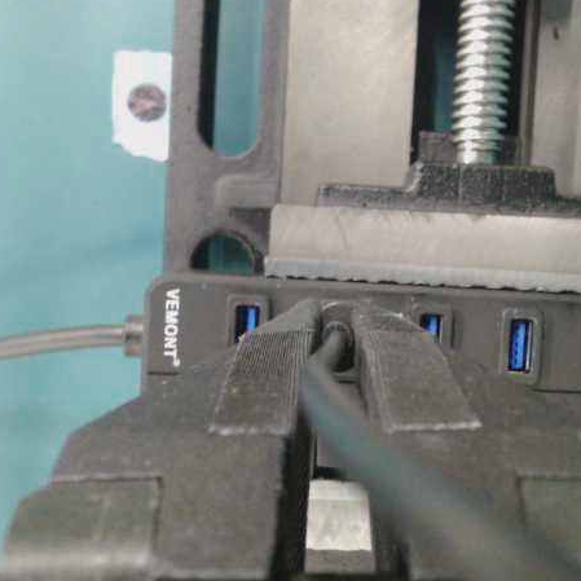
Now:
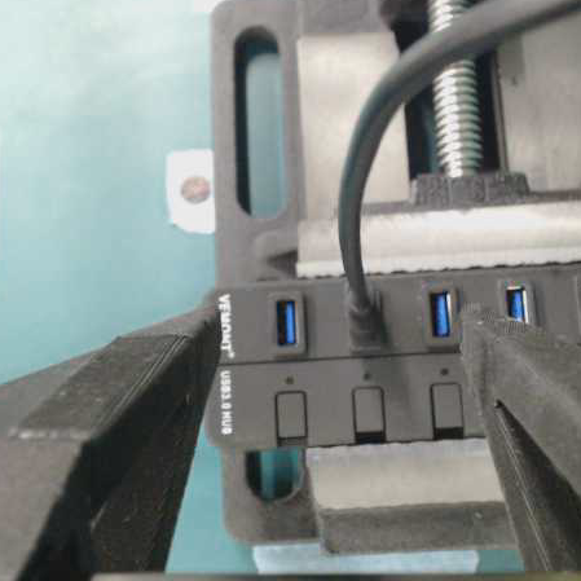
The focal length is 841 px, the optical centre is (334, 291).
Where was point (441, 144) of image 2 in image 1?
[458, 115]
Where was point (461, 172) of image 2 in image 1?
[477, 157]
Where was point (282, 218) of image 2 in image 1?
[251, 158]
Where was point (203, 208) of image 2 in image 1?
[156, 128]
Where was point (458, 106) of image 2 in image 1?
[485, 70]
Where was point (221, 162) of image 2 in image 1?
[183, 78]
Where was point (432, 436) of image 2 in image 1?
hidden
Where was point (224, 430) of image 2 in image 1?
hidden
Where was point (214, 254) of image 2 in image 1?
[165, 189]
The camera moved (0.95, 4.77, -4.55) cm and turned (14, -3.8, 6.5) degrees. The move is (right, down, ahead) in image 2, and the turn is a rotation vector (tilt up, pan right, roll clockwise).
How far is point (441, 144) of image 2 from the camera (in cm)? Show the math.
Match in image 1: (458, 115)
Lens distortion: small
Corrected for the turn = (458, 115) rotated by (-14, 3.8, -6.5) degrees = (503, 306)
Shift in y = 306 - 144 = 162 px
Pixels from centre = 306 - 291 = 15 px
Depth = (focal length × move down - pixels from centre × move ahead) / shift = (841 × 4.77 - 15 × (-4.55)) / 162 = (4011.57 - (-68.25)) / 162 = 4079.82 / 162 = 25.2 cm
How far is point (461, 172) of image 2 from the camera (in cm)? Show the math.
Match in image 1: (477, 157)
Lens distortion: small
Corrected for the turn = (477, 157) rotated by (-14, 3.8, -6.5) degrees = (529, 344)
Shift in y = 344 - 172 = 172 px
Pixels from centre = 344 - 291 = 53 px
Depth = (focal length × move down - pixels from centre × move ahead) / shift = (841 × 4.77 - 53 × (-4.55)) / 172 = (4011.57 - (-241.15)) / 172 = 4252.72 / 172 = 24.7 cm
